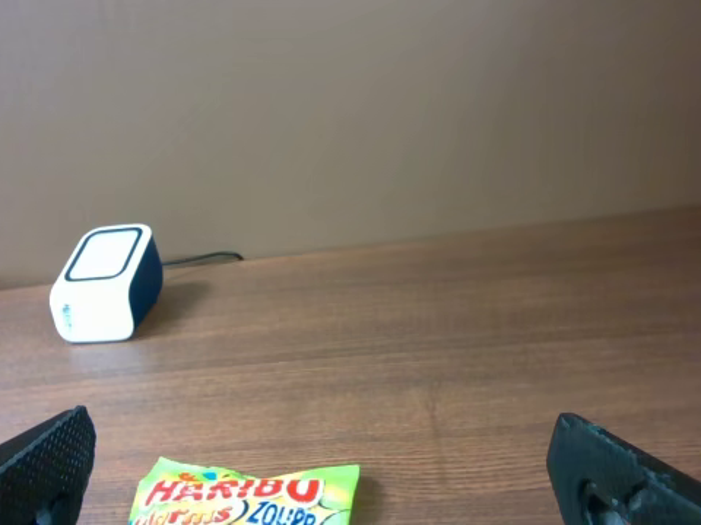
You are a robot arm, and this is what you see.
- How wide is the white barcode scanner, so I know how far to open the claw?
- 10.9 centimeters
